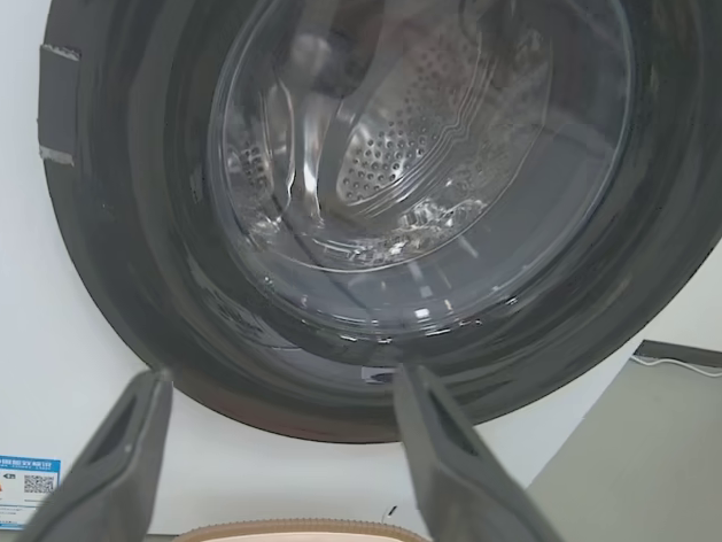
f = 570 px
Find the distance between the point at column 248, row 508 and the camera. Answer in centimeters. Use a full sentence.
In this image, the depth of the point at column 248, row 508 is roughly 54.3cm.
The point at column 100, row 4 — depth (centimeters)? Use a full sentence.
From the look of it, the point at column 100, row 4 is 27.4cm from the camera.
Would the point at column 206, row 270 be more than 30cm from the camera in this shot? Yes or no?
yes
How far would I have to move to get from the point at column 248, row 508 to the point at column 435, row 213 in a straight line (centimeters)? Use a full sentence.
The distance of the point at column 248, row 508 from the point at column 435, row 213 is about 34.4cm.
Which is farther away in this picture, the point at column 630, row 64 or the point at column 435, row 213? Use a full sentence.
In terms of distance to the camera, between the point at column 630, row 64 and the point at column 435, row 213 the larger belongs to the point at column 435, row 213.
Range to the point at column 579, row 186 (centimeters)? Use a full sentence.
The range from the camera to the point at column 579, row 186 is 45.2cm.
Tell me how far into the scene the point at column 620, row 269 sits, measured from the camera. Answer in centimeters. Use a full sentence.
Along the camera's viewing axis, the point at column 620, row 269 is 44.8cm out.
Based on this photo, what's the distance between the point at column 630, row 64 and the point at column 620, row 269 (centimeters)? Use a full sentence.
In the real scene, the point at column 630, row 64 and the point at column 620, row 269 are separated by 14.5cm, point to point.
